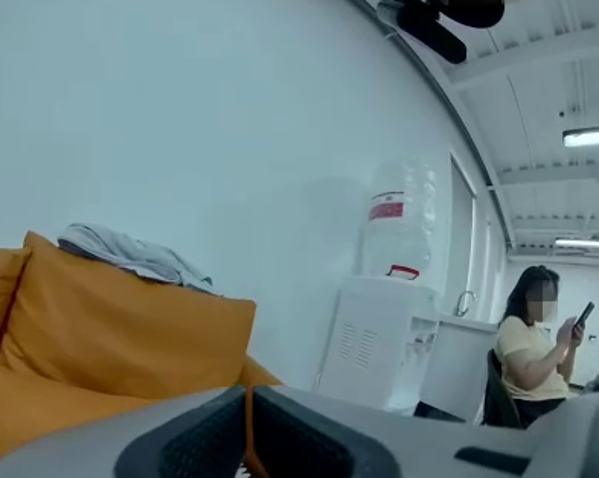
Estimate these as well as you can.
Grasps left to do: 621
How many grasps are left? 621 grasps
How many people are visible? One
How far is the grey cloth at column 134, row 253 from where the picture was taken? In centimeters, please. 39.5 centimetres
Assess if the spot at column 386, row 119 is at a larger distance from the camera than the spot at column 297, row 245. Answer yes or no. Yes
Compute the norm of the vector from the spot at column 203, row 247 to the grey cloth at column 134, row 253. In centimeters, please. 20.4 centimetres
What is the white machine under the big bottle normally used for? It is used to dispense drinking water.
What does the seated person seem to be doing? Using a phone
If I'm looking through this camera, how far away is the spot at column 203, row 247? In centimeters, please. 58.4 centimetres
